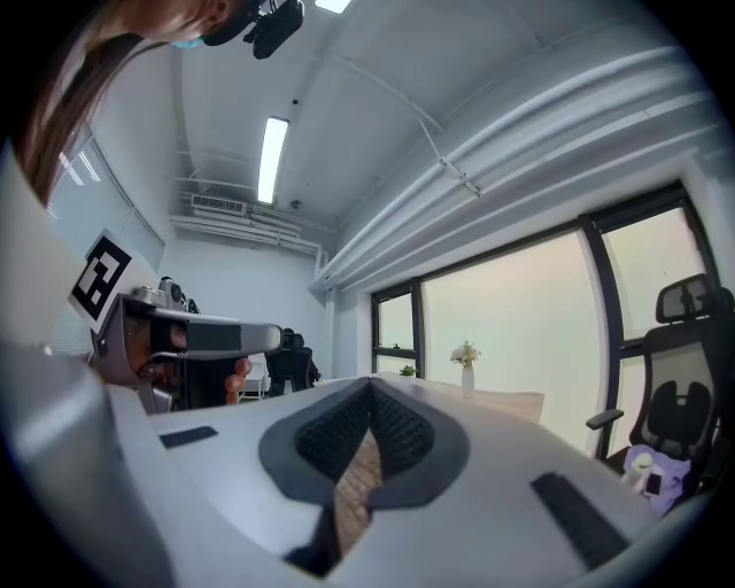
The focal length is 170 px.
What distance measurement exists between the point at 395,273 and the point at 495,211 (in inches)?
46.97

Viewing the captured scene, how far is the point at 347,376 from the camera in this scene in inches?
103.55

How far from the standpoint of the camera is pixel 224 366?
12.3 cm

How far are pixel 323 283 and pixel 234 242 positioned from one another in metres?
1.85

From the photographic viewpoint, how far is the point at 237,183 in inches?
82.30

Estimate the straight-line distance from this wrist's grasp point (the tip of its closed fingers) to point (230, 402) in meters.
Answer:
0.14

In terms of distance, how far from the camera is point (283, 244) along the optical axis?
2.91 metres

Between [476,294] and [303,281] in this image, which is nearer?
[476,294]

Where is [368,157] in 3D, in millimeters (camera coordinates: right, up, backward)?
(-44, 1812, -1988)

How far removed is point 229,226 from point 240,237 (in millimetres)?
264

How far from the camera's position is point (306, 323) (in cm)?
306.5

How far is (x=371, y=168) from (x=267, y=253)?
2346 mm

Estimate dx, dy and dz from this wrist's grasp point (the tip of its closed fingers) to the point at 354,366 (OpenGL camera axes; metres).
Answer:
(-0.250, -1.073, -2.388)

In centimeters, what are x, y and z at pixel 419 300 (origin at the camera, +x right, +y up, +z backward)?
(56.7, -9.1, -198.6)

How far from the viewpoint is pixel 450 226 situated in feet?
4.52

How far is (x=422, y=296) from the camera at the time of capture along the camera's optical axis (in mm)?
1998

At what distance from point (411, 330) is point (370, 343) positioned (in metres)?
0.82

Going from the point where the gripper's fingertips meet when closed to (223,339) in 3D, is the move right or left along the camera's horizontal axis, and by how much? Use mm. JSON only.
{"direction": "left", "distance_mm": 101}

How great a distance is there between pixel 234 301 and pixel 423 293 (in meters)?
2.95

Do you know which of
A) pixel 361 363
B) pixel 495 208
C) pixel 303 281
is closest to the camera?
pixel 495 208

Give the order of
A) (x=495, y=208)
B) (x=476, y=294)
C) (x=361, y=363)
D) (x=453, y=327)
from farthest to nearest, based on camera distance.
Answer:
1. (x=361, y=363)
2. (x=453, y=327)
3. (x=476, y=294)
4. (x=495, y=208)

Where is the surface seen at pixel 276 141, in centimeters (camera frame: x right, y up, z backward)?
(-93.0, 147.6, -124.8)

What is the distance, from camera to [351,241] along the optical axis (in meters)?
1.73

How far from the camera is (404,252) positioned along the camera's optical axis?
1.88 metres

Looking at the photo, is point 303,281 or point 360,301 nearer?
point 360,301

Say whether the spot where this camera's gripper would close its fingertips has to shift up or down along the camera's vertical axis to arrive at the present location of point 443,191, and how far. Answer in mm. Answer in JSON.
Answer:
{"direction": "up", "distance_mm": 745}
